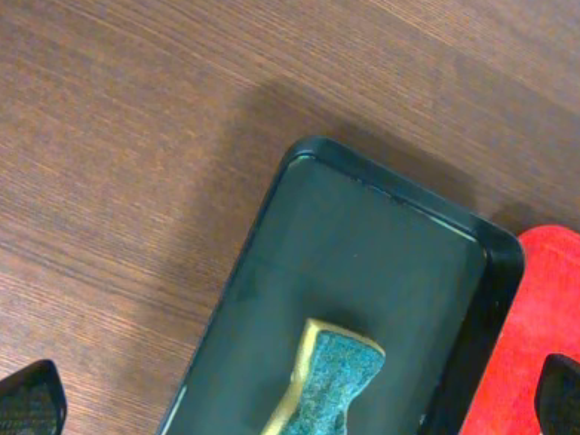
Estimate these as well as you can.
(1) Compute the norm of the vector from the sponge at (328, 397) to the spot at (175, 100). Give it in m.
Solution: About 0.23 meters.
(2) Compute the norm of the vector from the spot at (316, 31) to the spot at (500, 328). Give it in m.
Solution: About 0.25 meters.
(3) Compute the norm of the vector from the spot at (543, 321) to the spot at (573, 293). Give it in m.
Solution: About 0.04 meters.
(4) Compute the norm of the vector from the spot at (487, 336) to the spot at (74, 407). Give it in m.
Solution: About 0.28 meters.
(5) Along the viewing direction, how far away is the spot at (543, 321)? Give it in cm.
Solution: Roughly 38 centimeters.
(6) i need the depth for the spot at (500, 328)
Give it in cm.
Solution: Maybe 33 centimeters.
